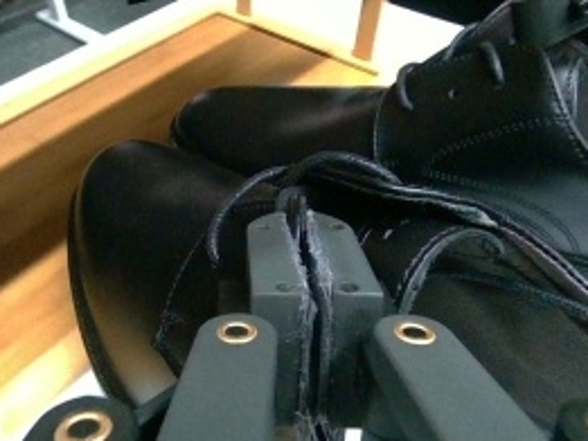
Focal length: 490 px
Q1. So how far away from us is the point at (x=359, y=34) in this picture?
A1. Estimated at 42.5 cm.

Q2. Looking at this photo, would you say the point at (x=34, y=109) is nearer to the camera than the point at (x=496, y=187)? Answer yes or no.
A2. No.

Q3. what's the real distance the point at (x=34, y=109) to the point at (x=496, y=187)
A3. About 34.9 cm apart.

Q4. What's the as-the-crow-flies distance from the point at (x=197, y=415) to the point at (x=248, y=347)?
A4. They're about 1.4 cm apart.

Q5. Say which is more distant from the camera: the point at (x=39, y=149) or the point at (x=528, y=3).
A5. The point at (x=39, y=149) is deeper.

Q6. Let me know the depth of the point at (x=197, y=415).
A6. Roughly 5.4 cm from the viewpoint.

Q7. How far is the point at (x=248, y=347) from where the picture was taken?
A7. About 6.6 cm.

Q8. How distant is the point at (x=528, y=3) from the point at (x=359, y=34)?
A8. It's about 24.1 cm.

